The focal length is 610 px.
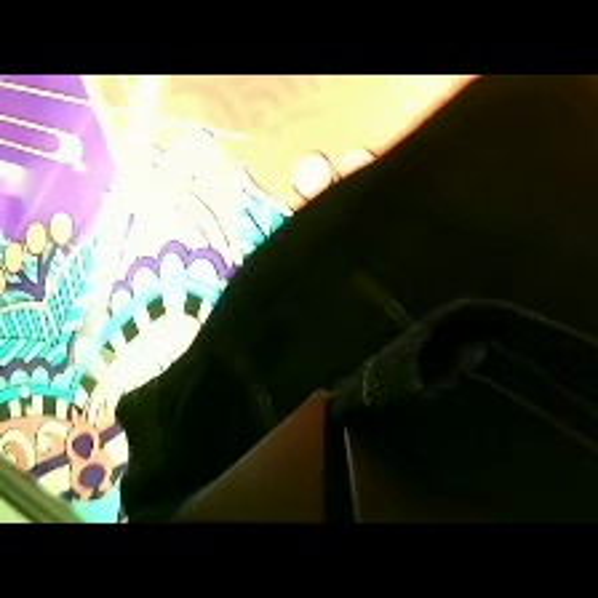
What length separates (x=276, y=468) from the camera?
11.7 centimetres

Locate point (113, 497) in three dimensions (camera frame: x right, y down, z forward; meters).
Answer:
(-0.127, 0.143, 0.527)

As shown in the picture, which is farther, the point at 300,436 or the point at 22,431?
the point at 22,431

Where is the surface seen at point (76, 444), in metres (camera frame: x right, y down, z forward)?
(-0.165, 0.101, 0.546)

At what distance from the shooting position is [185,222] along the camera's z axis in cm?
48.8

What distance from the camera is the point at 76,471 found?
0.548 meters

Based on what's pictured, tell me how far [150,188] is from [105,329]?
12.6cm

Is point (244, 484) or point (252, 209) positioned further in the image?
point (252, 209)

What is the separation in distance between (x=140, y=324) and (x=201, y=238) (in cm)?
9.0

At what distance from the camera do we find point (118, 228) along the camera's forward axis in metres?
0.518

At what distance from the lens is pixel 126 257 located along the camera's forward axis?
51.5cm

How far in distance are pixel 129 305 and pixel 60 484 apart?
18.4 centimetres

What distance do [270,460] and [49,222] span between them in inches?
19.35

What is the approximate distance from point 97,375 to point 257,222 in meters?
0.197

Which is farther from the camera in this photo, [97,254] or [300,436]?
[97,254]

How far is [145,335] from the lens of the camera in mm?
505

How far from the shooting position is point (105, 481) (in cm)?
53.1

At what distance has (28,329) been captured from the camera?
0.568m

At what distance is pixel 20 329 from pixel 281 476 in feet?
1.685

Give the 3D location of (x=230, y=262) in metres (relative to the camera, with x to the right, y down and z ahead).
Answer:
(-0.023, -0.053, 0.468)

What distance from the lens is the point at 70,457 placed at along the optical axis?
55.0cm
